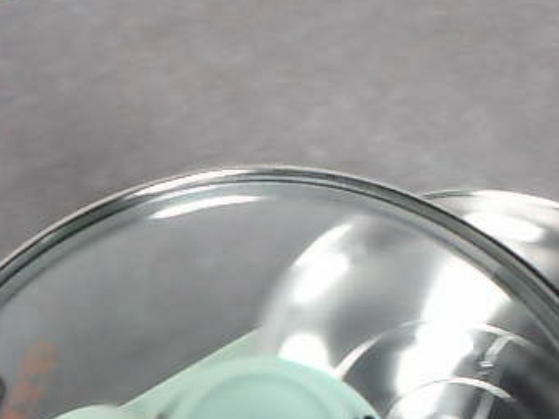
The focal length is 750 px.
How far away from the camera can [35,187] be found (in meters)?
0.426

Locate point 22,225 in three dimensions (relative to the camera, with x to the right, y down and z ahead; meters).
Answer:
(-0.142, 0.009, 0.412)

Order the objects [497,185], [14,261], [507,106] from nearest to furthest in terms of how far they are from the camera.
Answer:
[14,261], [497,185], [507,106]

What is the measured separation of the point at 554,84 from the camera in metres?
0.481

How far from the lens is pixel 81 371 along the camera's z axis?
0.547 feet

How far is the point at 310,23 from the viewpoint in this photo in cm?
50.3

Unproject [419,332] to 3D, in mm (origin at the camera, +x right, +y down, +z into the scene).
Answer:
(33, 29, 174)

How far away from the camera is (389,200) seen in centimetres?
18.3

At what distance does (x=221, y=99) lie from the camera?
465mm

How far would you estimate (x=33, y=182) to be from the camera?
1.401 feet

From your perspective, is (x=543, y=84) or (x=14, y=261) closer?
(x=14, y=261)

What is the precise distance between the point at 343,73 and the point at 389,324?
0.324 metres

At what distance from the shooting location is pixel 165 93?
1.532 ft

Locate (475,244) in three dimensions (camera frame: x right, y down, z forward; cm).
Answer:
(4.6, 0.8, 17.6)

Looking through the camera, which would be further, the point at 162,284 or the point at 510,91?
the point at 510,91

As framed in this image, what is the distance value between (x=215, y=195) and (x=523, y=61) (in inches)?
14.23

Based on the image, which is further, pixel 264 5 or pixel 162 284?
pixel 264 5

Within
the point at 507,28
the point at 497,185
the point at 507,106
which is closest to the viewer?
the point at 497,185

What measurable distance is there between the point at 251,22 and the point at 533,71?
183 mm

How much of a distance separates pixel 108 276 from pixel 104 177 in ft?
0.868

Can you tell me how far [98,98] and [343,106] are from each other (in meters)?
0.150

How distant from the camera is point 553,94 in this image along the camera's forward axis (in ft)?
1.563

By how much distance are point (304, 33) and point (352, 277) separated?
1.126 ft
